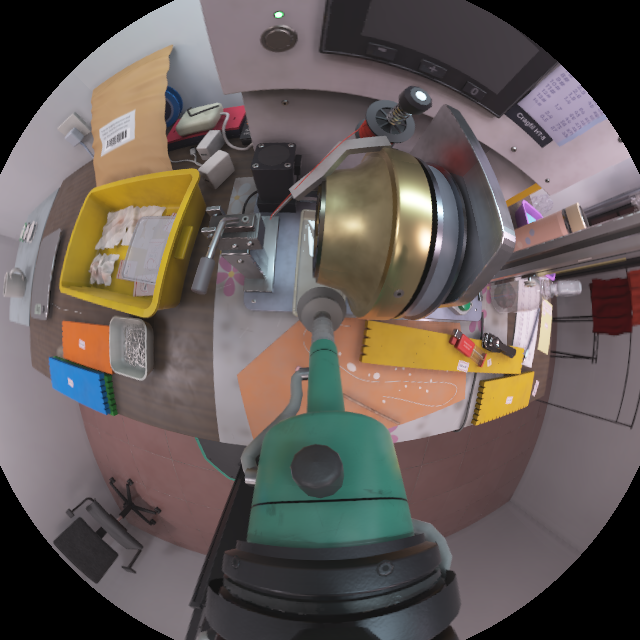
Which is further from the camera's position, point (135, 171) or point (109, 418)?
point (109, 418)

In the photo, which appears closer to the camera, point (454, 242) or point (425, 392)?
point (454, 242)

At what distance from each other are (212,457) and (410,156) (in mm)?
1053

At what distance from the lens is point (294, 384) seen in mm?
107

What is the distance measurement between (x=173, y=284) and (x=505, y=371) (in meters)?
0.517

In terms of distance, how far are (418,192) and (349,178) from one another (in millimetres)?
36

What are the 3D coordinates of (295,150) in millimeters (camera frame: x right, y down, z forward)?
(-25, -170, 164)

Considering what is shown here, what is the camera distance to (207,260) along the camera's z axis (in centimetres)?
9.3

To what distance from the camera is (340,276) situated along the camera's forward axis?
0.109 m

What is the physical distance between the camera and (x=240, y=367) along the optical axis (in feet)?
0.793

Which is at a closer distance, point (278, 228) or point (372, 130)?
point (372, 130)

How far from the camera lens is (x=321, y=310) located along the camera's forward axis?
0.172 meters

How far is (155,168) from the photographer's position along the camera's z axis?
19.6cm

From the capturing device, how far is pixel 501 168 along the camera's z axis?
137 mm

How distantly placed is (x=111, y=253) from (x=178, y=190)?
6.88 inches

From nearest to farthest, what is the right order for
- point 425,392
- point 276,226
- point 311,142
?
point 311,142 < point 276,226 < point 425,392

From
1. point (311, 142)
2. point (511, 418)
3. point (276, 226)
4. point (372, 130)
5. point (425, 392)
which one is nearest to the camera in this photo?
point (372, 130)

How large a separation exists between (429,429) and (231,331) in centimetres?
31.5

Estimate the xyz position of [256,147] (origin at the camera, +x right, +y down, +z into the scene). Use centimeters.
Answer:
(-6.5, -17.7, 16.0)

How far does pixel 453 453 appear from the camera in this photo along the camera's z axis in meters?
1.074

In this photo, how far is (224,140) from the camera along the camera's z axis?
0.229 meters

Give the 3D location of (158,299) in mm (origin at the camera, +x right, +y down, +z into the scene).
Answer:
(-161, -20, 168)

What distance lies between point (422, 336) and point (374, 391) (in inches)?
3.68
